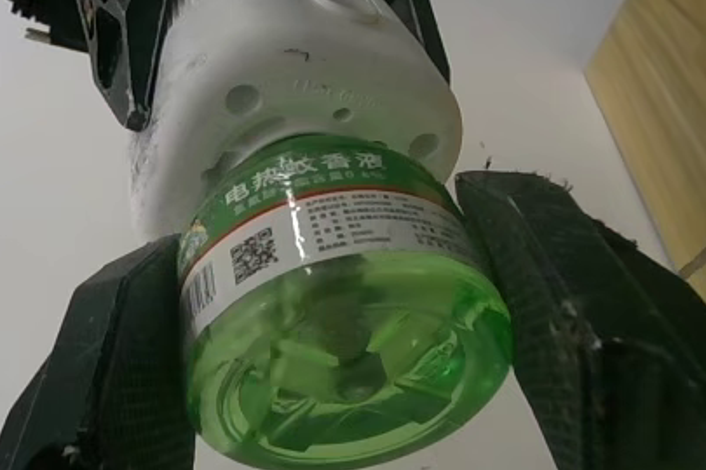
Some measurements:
The span of the green liquid bottle from edge to edge is 38 mm.
In this image, the depth of the green liquid bottle is roughly 77 mm.
